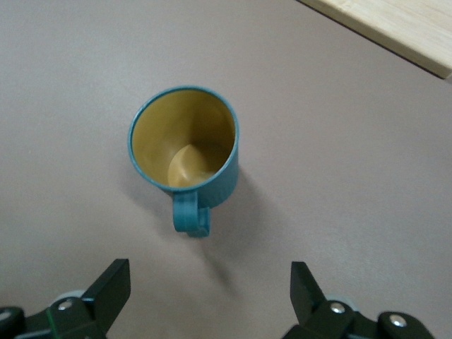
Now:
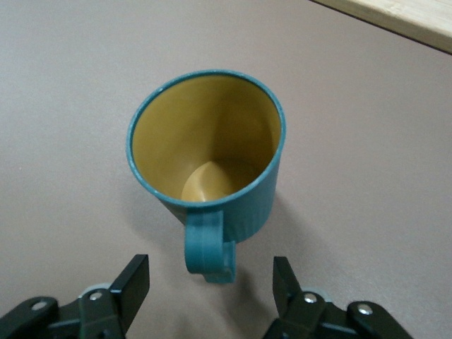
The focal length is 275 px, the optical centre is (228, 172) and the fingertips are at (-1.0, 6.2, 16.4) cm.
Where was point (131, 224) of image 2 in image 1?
[128, 195]
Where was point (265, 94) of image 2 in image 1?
[224, 105]
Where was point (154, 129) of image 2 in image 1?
[145, 130]
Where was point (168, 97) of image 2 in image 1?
[155, 106]
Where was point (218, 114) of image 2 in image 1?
[193, 113]
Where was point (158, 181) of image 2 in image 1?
[152, 170]
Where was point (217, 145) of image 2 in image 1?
[193, 133]
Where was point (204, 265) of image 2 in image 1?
[186, 228]
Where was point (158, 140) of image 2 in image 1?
[149, 136]
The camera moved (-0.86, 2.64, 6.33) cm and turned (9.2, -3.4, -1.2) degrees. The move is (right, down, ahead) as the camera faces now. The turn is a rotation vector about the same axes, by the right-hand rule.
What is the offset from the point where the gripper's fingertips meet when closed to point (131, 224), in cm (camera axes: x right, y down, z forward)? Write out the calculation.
Same point in image 1: (128, 195)
Lens distortion: small
Without the rotation = (128, 195) rotated by (-9.2, 3.4, 1.2) degrees = (143, 238)
Shift in y = 238 - 224 = 14 px
Pixels from centre = 238 - 172 = 66 px
Depth = (focal length * move down - pixels from centre * move ahead) / shift = (275 * 2.64 - 66 * 6.33) / 14 = (726 - 417.78) / 14 = 308.22 / 14 = 22.0 cm
Right of the camera = (x - centre x) * depth / focal length = (131 - 228) * 22.0 / 275 = -7.8 cm
Down from the camera = (y - centre y) * depth / focal length = (224 - 172) * 22.0 / 275 = 4.2 cm
Offset = (right, down, depth) - fingertips = (-7.8, 4.2, 22.0) - (-1.0, 6.2, 16.4) = (-6.8, -2.0, 5.6) cm
Between the fingers? no
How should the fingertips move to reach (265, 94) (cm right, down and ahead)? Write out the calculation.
Same point in image 1: (224, 105)
Lens distortion: small
Without the rotation = (224, 105) rotated by (-9.2, 3.4, 1.2) degrees = (241, 150)
Shift in y = 150 - 94 = 56 px
Pixels from centre = 150 - 172 = -22 px
Depth = (focal length * move down - pixels from centre * move ahead) / shift = (275 * 2.64 - (-22) * 6.33) / 56 = (726 - (-139.26)) / 56 = 865.26 / 56 = 15.5 cm
Right of the camera = (x - centre x) * depth / focal length = (265 - 228) * 15.5 / 275 = 2.1 cm
Down from the camera = (y - centre y) * depth / focal length = (94 - 172) * 15.5 / 275 = -4.4 cm
Offset = (right, down, depth) - fingertips = (2.1, -4.4, 15.5) - (-1.0, 6.2, 16.4) = (3.1, -10.6, -0.9) cm
Between the fingers? no
